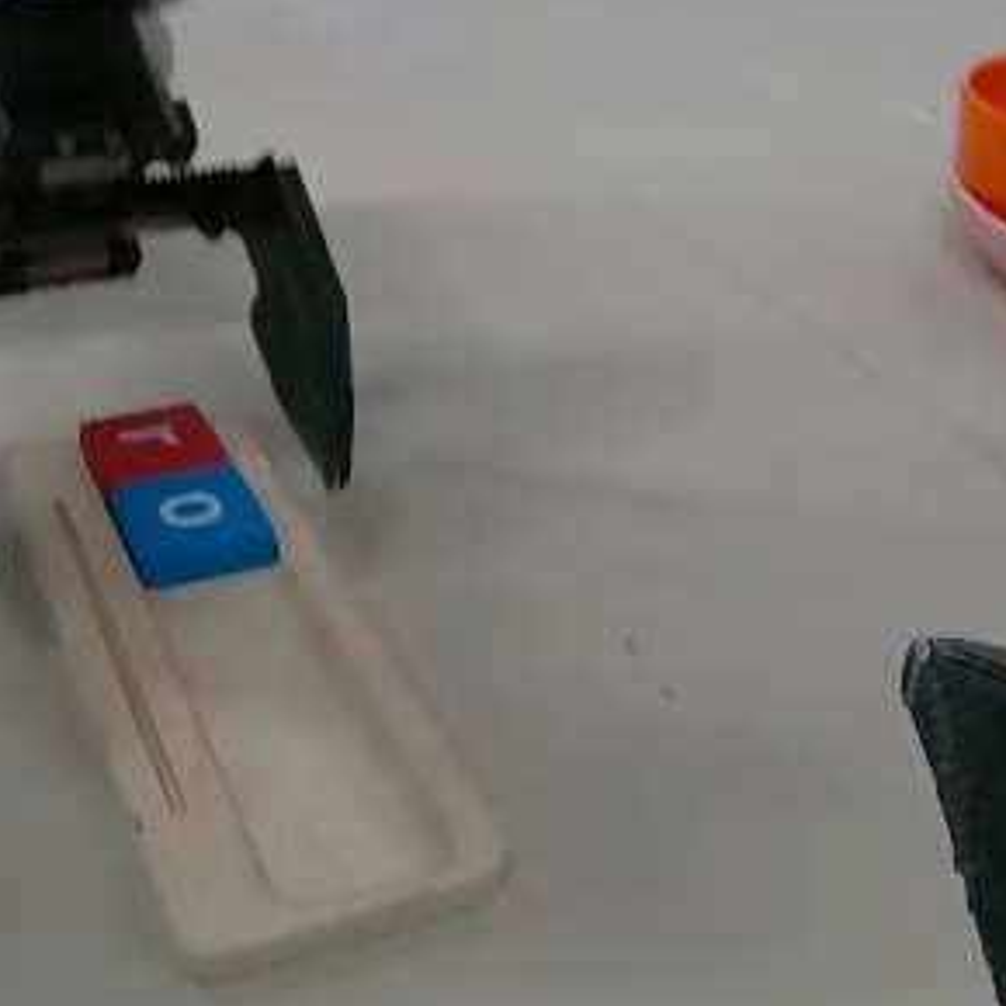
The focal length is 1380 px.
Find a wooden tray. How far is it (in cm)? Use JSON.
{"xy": [307, 806], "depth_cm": 24.5}
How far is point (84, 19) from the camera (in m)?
0.26
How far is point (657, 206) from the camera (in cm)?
47.1
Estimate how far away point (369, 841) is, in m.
0.24
